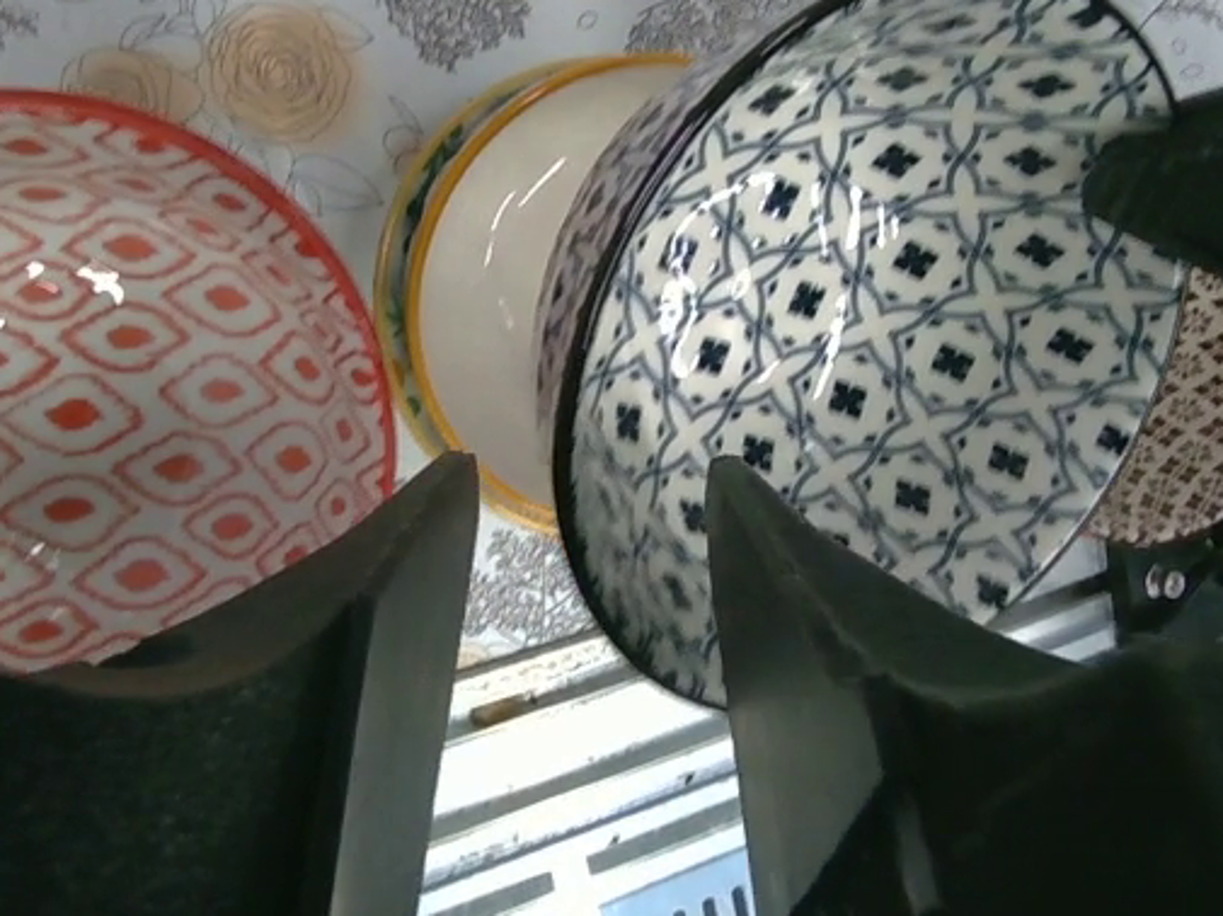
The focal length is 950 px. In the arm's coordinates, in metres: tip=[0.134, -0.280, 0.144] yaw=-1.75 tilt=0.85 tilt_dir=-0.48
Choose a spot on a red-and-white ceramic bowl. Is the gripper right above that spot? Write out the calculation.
Red-and-white ceramic bowl: pixel (112, 396)
Spot straight below the gripper: (586, 479)
Gap right in the image ≈ -0.080 m
Gap up in the image ≈ 0.007 m
Image right, in the arm's axes = (cos(yaw), sin(yaw)) = (cos(-1.75), sin(-1.75)) = (-0.178, -0.984)
Image up, in the arm's axes = (-sin(yaw), cos(yaw)) = (0.984, -0.178)
Move = gap right × image right + gap up × image up = -0.080 × (-0.178, -0.984) + 0.007 × (0.984, -0.178) = (0.021, 0.077) m
Goal = tip + move = (0.134, -0.280) + (0.021, 0.077) = (0.155, -0.203) m
Length of the move = √(0.021² + 0.077²) = 0.080 m
Lined up (within 0.02 m)? 0.080 ≥ 0.02, so no
